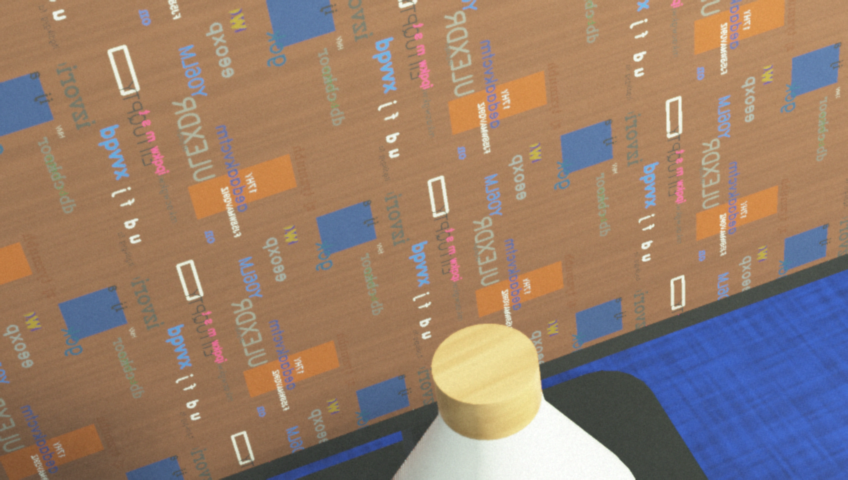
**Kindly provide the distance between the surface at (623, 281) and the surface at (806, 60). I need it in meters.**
~0.117 metres

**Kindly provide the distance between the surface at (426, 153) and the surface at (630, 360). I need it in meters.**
~0.305 metres

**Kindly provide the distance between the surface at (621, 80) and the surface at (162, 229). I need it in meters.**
~0.177 metres

